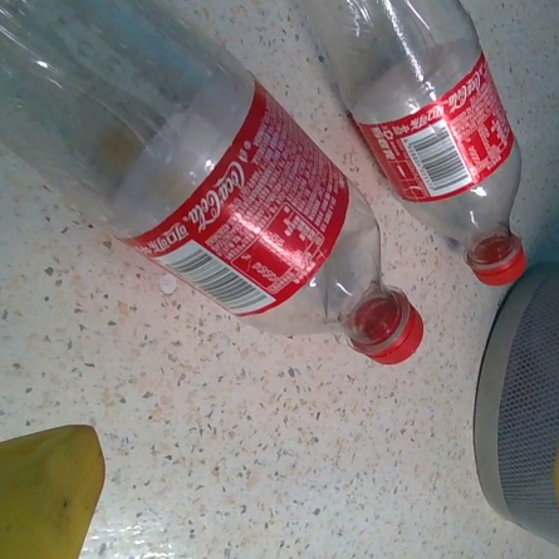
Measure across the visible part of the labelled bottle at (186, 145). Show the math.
Actual span ≈ 5.6 cm
Endpoints: (116, 235), (245, 71)
Span in the image = sqrt((245 - 116)^2 + (235 - 71)^2) = 209 px
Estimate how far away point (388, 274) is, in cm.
26.5
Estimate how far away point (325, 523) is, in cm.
24.2
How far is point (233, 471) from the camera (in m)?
0.202
